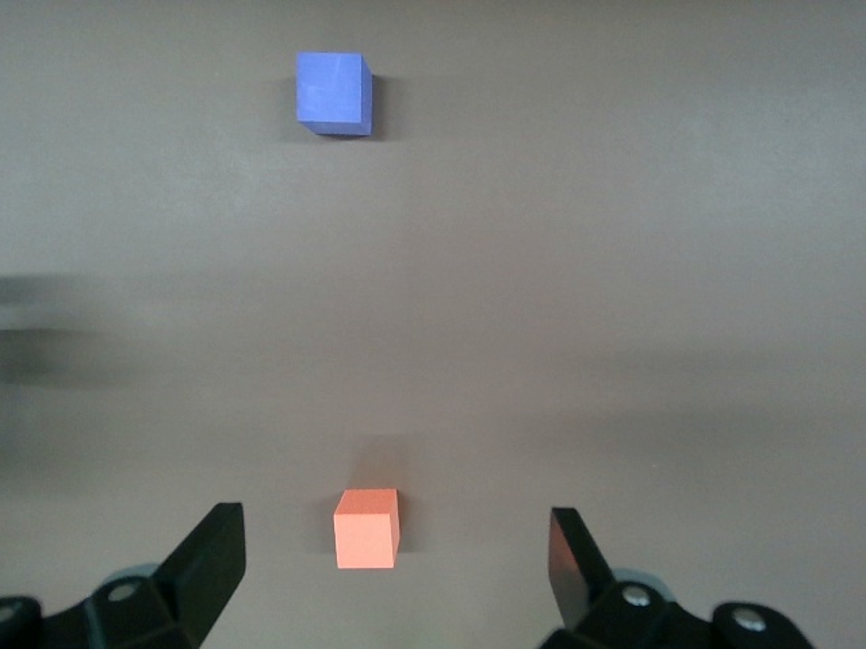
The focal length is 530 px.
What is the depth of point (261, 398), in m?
0.579
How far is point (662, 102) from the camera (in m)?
0.515
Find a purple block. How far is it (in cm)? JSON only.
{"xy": [332, 92], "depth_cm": 47.0}
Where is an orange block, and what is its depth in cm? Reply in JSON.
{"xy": [366, 527], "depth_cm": 54.4}
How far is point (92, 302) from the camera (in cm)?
56.5
